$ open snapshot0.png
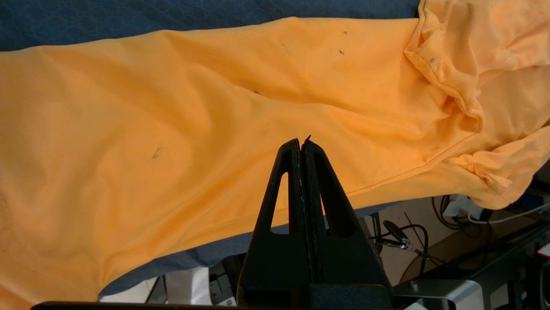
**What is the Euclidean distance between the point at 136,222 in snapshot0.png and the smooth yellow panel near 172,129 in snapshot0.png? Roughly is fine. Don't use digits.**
Six centimetres.

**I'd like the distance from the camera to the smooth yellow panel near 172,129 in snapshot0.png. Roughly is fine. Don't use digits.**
Sixteen centimetres.

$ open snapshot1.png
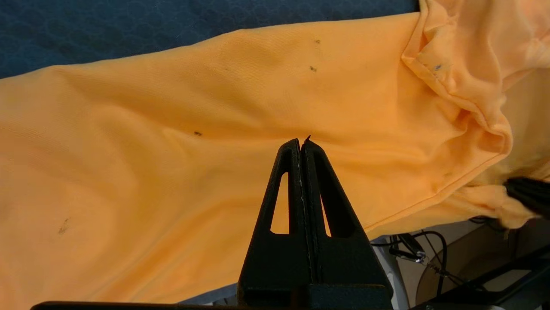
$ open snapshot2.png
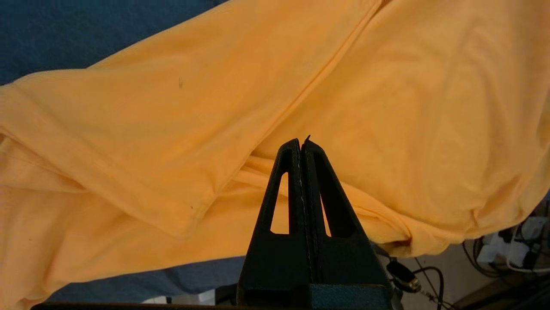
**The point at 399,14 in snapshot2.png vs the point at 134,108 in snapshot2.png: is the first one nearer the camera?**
No.

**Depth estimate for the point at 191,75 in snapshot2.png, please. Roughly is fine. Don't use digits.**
Nineteen centimetres.

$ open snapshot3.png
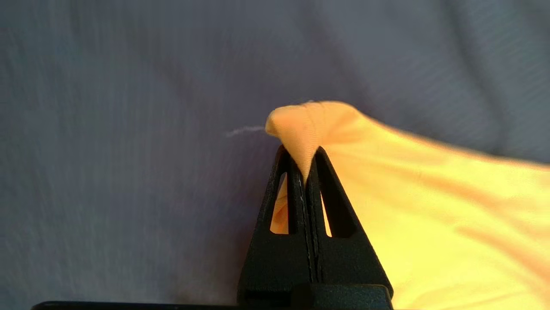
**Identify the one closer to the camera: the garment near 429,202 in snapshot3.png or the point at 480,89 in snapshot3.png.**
The garment near 429,202 in snapshot3.png.

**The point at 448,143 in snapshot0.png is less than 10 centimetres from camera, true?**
No.

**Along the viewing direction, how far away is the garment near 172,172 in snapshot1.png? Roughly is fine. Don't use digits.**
Thirteen centimetres.

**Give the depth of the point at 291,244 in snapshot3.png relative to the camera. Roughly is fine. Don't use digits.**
Eight centimetres.

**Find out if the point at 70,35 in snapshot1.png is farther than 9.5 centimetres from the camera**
Yes.

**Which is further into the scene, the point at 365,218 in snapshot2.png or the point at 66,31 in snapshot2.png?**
The point at 365,218 in snapshot2.png.

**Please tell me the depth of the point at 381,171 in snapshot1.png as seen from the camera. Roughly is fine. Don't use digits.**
Nineteen centimetres.

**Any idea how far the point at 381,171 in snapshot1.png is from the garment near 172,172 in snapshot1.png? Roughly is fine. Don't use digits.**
Thirteen centimetres.

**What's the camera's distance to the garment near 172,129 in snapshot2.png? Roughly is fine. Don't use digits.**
Nineteen centimetres.

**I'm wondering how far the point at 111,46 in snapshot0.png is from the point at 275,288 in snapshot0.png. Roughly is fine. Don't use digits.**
Fifteen centimetres.

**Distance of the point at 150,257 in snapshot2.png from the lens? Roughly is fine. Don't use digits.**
Twenty centimetres.

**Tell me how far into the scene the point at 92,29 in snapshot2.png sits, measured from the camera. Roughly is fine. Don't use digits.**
Nineteen centimetres.

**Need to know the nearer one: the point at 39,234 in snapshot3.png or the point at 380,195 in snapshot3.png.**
The point at 39,234 in snapshot3.png.

